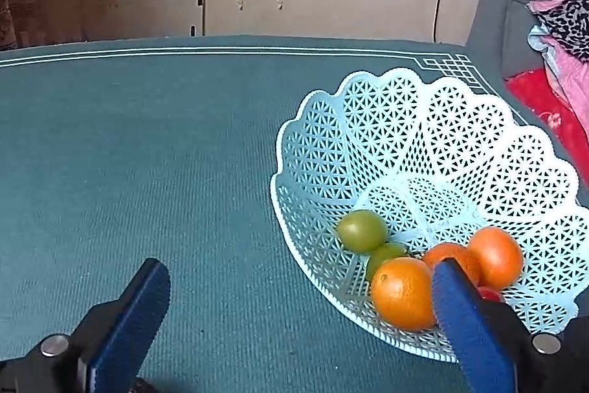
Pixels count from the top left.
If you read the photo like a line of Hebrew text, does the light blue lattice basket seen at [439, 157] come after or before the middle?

before

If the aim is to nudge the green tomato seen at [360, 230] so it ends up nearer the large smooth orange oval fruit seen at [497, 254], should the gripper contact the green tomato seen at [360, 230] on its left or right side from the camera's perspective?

left

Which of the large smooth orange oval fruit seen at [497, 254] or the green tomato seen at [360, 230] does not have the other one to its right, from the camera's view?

the large smooth orange oval fruit

